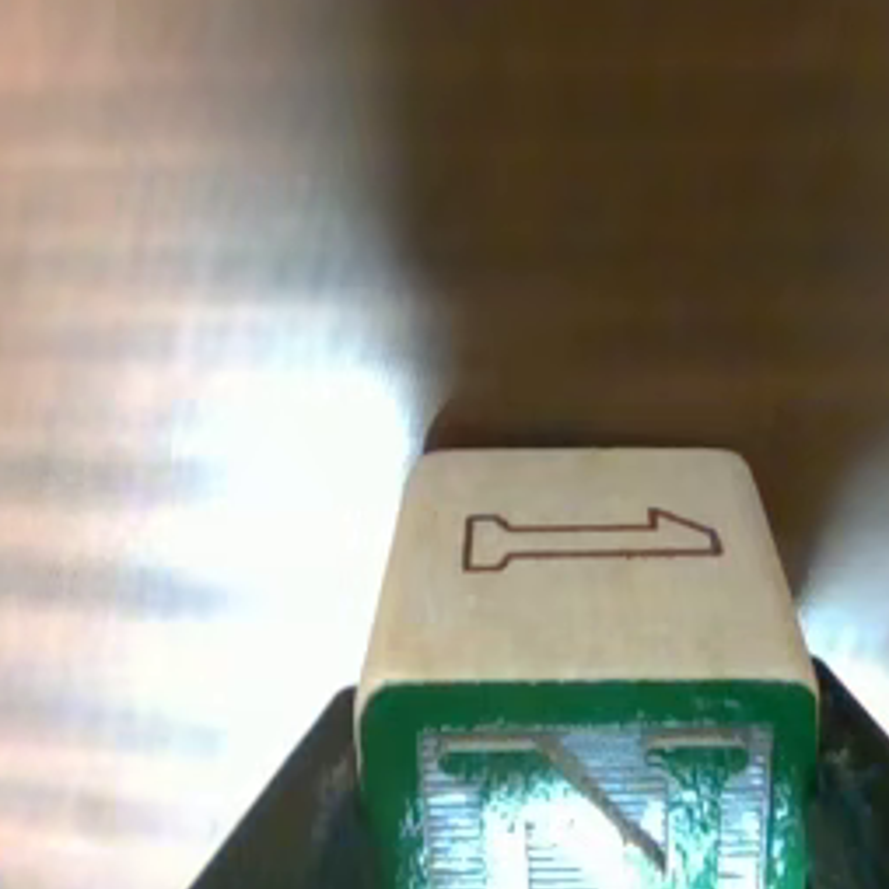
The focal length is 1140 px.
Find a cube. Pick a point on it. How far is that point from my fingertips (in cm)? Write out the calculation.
Where the fingertips would meet: at (549, 769), depth ≈ 9.5 cm
Cube: at (589, 701), depth ≈ 7.8 cm
Ahead = object depth - fingertip depth = 7.8 - 9.5 = -1.7 cm
Right of the fingertips ≈ 0.3 cm
Down from the fingertips ≈ -1.1 cm
Total distance = √(ahead² + right² + down²) = √((-1.7)² + 0.3² + (-1.1)²) = 2.0 cm
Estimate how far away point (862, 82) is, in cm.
8.5
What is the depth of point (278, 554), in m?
0.11
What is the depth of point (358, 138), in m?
0.09
